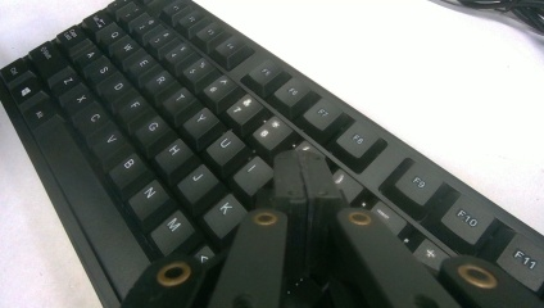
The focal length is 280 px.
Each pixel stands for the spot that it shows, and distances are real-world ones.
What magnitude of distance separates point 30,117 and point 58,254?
0.245 ft

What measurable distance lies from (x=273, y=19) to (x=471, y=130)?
140 mm

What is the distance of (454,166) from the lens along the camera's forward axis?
5.07 inches

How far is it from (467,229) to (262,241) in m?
0.076

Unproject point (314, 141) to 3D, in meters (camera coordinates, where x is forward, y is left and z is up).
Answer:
(0.120, -0.019, 0.005)

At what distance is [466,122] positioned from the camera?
0.458 ft

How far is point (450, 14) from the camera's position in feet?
0.587

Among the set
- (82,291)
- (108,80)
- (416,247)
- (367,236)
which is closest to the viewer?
(367,236)

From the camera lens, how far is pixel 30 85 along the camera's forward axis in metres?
0.158

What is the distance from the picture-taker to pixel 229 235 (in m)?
0.103

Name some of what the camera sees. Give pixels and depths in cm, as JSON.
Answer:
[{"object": "keyboard", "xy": [193, 128], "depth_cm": 12.7}]

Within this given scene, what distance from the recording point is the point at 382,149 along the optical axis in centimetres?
11.4

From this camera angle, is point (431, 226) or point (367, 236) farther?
point (431, 226)

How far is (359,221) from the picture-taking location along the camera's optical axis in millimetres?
66

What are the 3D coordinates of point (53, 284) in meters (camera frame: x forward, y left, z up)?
(0.122, 0.096, -0.057)

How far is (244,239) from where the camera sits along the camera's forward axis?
6.1 centimetres

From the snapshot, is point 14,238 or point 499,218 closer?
point 499,218
